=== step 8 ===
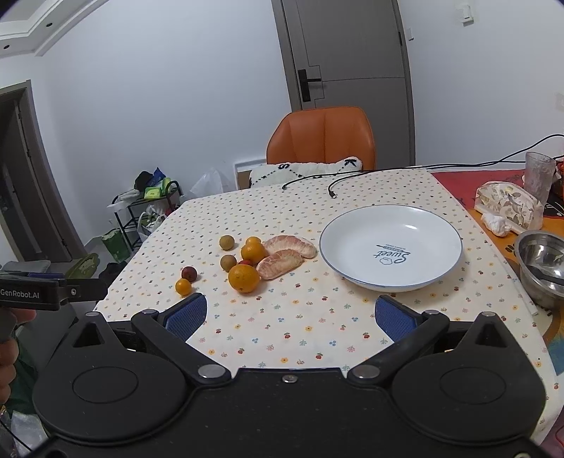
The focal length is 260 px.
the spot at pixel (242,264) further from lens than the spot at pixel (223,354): Yes
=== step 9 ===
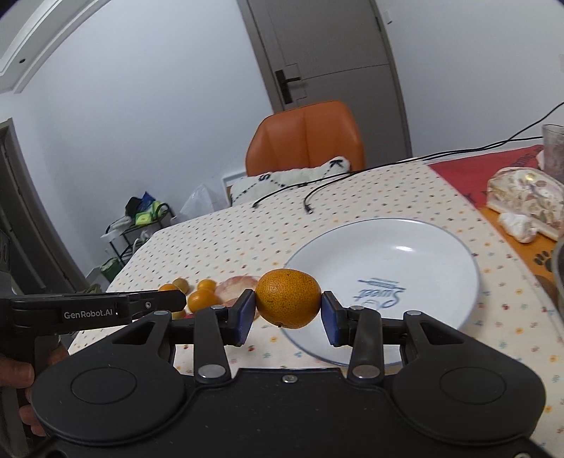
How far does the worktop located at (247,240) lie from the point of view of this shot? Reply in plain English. Around 46.8 centimetres.
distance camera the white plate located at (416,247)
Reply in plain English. Roughly 28.5 centimetres.
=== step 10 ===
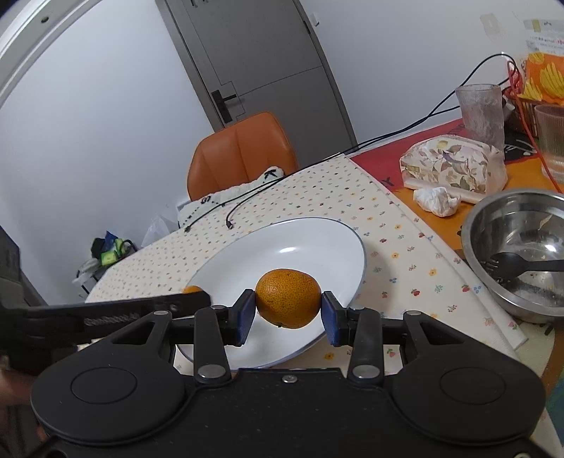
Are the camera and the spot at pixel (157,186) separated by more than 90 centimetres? Yes
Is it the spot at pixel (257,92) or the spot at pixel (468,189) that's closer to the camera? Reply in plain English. That would be the spot at pixel (468,189).
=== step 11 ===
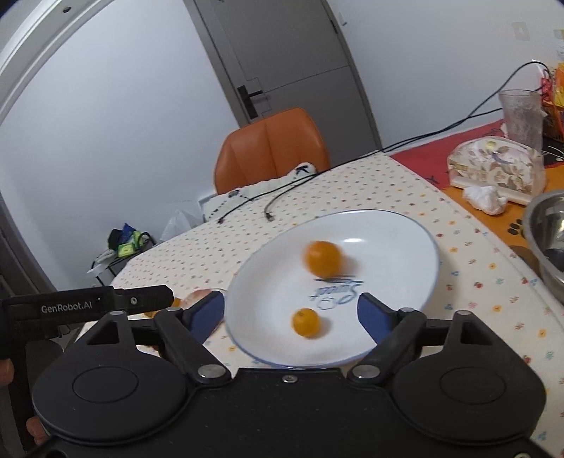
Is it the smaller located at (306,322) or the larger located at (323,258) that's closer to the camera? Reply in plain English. The smaller is closer to the camera.
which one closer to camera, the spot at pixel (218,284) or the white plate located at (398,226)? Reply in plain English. Closer: the white plate located at (398,226)
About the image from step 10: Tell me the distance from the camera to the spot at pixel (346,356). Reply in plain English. Its depth is about 18.8 centimetres.
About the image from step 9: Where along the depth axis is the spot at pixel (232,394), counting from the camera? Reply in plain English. It's about 4.9 centimetres away.
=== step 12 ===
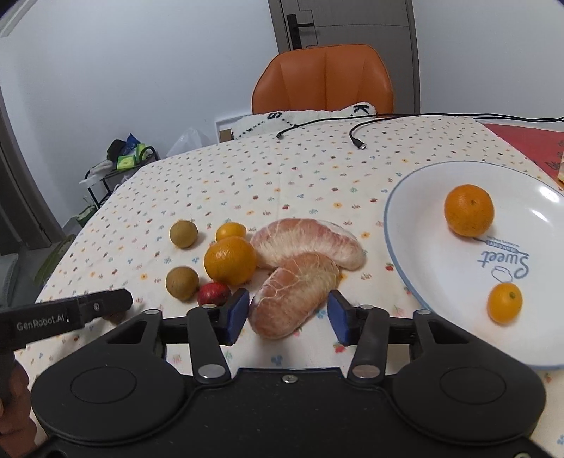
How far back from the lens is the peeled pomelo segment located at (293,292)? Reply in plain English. It's 15.5 centimetres away.
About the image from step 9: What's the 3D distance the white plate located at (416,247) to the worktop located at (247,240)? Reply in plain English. I get 29.0 centimetres.
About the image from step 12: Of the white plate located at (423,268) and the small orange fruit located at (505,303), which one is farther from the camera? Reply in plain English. Looks like the white plate.
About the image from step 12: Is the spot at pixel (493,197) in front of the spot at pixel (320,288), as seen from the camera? No
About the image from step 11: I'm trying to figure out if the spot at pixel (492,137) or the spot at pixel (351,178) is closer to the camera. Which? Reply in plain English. The spot at pixel (492,137), it seems.
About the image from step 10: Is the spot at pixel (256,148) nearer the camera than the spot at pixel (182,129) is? Yes
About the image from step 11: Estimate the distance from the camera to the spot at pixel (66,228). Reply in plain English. Estimated at 178.1 centimetres.
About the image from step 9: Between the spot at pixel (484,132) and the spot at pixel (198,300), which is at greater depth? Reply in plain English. The spot at pixel (484,132) is the farther one.
